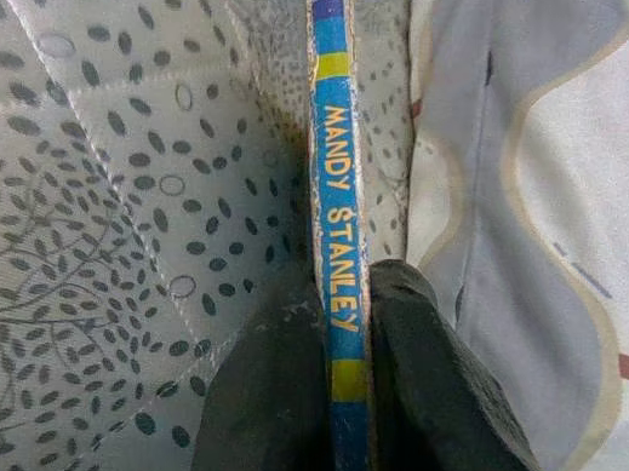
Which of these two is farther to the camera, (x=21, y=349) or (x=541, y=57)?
(x=541, y=57)

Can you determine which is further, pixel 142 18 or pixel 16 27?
pixel 142 18

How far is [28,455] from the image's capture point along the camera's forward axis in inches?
4.36

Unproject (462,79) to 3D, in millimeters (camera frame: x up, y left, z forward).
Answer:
(97, -92, 314)

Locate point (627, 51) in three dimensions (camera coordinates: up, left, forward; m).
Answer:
(0.093, -0.158, 0.257)

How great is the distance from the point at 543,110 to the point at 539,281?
9.2cm

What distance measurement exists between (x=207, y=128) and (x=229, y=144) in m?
0.01

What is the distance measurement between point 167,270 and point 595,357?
187mm

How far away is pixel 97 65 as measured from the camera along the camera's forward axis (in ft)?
0.47

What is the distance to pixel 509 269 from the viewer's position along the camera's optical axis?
0.25 meters

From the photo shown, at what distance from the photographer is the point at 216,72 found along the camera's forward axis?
0.18 metres

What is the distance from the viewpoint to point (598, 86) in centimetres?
25.5

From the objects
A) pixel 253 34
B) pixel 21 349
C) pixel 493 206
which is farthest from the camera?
pixel 493 206

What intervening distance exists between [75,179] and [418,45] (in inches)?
10.31

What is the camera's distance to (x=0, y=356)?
11.0cm

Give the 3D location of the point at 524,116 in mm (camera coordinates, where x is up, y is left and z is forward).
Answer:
(64, -114, 274)

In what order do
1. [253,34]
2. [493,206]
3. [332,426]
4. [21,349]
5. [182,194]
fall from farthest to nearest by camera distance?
[493,206], [253,34], [182,194], [21,349], [332,426]

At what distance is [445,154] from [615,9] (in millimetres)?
112

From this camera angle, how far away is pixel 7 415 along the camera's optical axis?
10.9cm

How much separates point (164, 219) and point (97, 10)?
6.5 centimetres

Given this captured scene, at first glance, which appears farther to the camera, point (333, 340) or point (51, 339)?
point (51, 339)

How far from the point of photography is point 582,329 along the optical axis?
22.4 centimetres

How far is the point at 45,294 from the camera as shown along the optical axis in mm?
120
